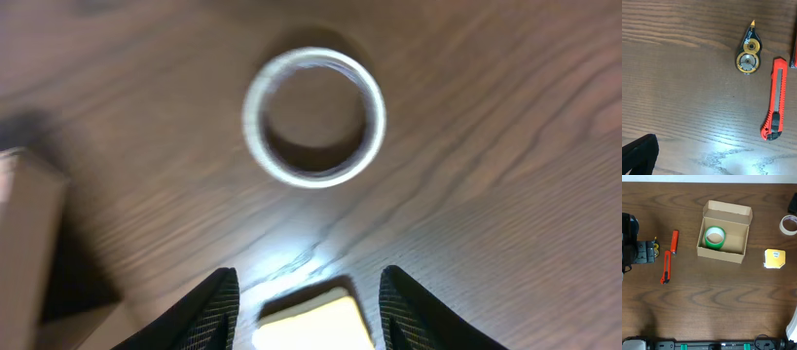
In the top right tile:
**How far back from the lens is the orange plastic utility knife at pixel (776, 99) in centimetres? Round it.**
27

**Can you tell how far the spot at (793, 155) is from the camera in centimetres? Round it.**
27

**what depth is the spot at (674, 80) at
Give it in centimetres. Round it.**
32

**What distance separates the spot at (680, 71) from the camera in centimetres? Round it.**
32

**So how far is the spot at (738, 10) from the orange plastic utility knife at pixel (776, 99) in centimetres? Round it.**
18

